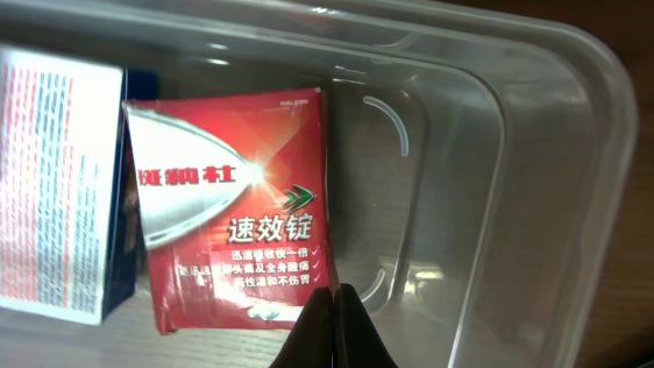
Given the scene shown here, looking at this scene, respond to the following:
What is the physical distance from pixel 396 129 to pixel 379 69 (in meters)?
0.03

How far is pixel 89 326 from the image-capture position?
188 mm

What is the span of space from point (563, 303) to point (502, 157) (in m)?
0.08

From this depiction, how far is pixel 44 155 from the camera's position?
0.448 feet

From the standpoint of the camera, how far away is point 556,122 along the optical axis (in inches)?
6.57

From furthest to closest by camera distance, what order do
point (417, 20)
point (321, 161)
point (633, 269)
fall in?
point (633, 269) > point (417, 20) > point (321, 161)

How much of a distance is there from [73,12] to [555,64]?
0.20 metres

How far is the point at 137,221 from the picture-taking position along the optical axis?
16.1 cm

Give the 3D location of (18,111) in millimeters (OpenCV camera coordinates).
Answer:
(-110, -26, 134)

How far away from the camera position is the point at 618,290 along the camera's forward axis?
18.4cm

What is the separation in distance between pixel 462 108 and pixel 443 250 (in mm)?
67

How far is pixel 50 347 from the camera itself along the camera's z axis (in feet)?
0.62

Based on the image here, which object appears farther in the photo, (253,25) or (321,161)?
(253,25)

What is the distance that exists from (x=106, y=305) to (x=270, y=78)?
114 mm

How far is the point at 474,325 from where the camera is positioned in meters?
0.19

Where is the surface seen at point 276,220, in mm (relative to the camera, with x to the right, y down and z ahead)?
(-18, 13, 133)

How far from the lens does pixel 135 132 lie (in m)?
0.13

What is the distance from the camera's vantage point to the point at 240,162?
130 mm

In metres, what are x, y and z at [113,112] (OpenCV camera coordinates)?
(-0.076, -0.026, 0.135)

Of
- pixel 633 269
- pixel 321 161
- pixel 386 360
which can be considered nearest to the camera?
pixel 386 360

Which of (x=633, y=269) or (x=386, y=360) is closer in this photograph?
(x=386, y=360)

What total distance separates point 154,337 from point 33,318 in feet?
0.19
